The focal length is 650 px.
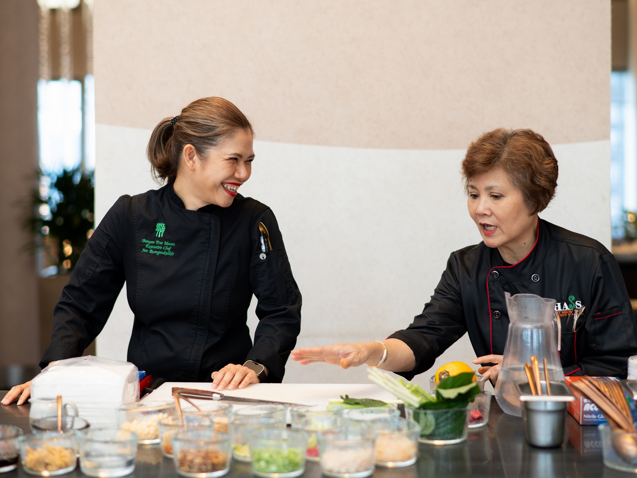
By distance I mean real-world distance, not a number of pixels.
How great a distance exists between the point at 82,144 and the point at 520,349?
9718 mm

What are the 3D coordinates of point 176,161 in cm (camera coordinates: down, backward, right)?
(-25, -209, -45)

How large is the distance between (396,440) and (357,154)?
1.85 m

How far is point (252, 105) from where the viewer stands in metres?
2.81

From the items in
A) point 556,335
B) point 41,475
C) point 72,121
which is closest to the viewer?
point 41,475

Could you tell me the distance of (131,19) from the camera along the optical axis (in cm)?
275

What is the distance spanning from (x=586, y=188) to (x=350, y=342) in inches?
48.4

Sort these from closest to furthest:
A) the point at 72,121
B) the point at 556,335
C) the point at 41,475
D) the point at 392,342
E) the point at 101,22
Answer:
1. the point at 41,475
2. the point at 556,335
3. the point at 392,342
4. the point at 101,22
5. the point at 72,121

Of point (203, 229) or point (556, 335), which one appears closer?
point (556, 335)

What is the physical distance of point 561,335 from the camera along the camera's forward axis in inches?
71.7

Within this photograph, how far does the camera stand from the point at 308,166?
2.84 meters

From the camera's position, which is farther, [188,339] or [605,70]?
[605,70]

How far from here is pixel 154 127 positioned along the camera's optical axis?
9.25ft

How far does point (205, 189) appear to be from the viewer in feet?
6.62

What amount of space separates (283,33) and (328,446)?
2098 millimetres

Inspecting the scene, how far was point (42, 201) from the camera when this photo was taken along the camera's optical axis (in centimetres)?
543

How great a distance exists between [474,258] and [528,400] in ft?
2.87

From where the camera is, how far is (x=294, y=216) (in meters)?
2.85

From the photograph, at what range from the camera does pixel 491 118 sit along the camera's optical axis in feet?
9.29

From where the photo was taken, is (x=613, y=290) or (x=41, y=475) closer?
(x=41, y=475)

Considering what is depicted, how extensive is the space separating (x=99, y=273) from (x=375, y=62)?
1481mm

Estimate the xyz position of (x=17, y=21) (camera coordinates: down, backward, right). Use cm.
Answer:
(-168, -510, -232)

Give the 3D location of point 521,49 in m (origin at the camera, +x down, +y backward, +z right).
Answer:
(-0.82, -2.80, 0.87)
